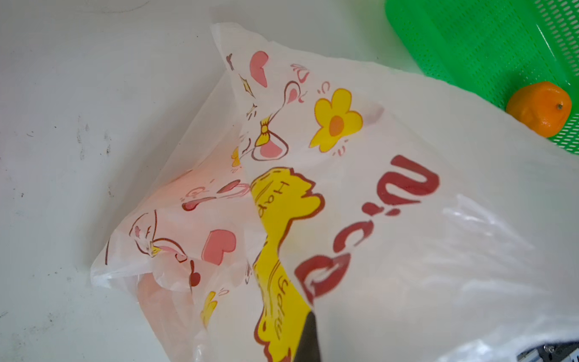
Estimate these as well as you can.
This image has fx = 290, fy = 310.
Operator: If I drew a straight line from the spot at pixel x=94, y=9 to the spot at pixel x=109, y=344, how long would it be? Use m.
Robot: 0.340
Operator: If I drew a straight line from the spot at pixel x=247, y=9 to the spot at pixel x=323, y=27, how long would it be? Use m.
Robot: 0.095
Operator: If I drew a straight line from the spot at pixel x=548, y=0 to the spot at pixel x=285, y=6, how long would it be? Use m.
Robot: 0.372
Operator: What depth would a depth sensor at the camera report for the spot at pixel x=247, y=9? Use m.
Robot: 0.341
Operator: The spot at pixel x=323, y=27 — depth? Use m.
Robot: 0.351
